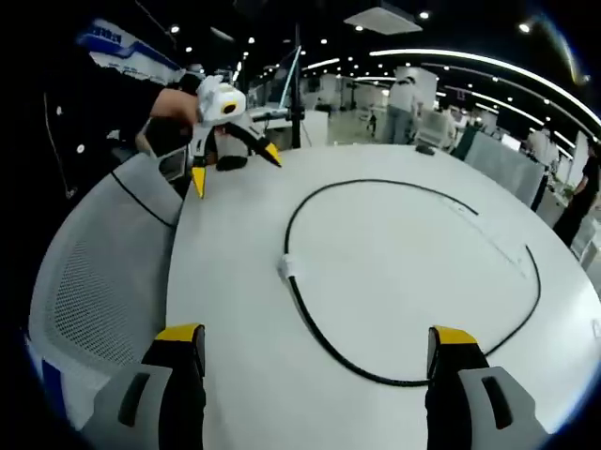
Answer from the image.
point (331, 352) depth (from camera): 6.2 in
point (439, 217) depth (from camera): 12.0 in
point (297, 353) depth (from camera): 6.3 in
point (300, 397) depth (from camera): 5.0 in
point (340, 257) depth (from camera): 9.9 in
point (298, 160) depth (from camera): 20.3 in
